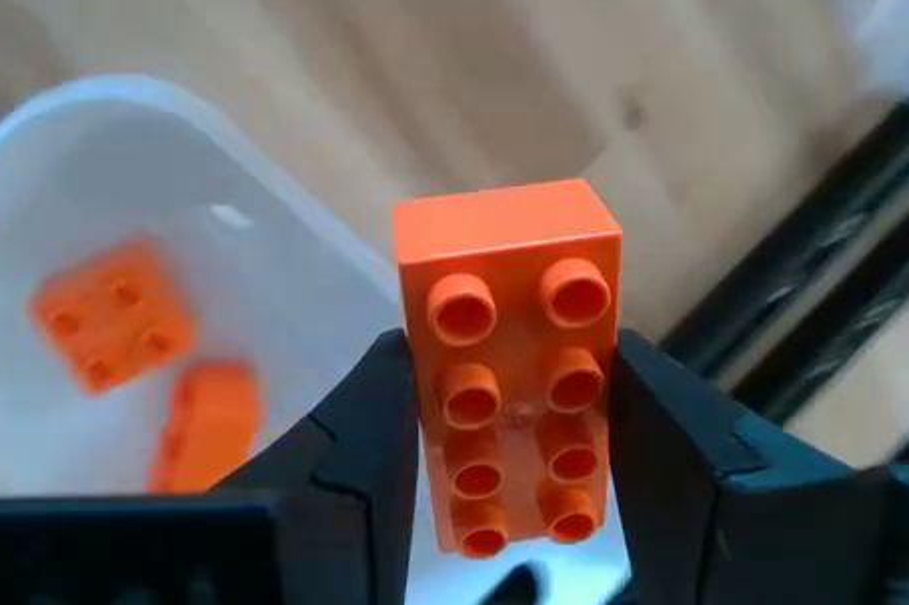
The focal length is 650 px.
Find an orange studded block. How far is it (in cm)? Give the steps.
Position in the image: (107, 307)
Endpoints: (85, 261), (141, 374)
Size in pixels = sqrt((141 - 85)^2 + (374 - 261)^2) = 126 px
Real size ≈ 3.7 cm
Depth = focal length * real size / size in pixels = 650 * 3.7 / 126 = 19.1 cm
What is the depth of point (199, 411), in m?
0.19
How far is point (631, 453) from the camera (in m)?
0.07
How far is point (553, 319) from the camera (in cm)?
8.9
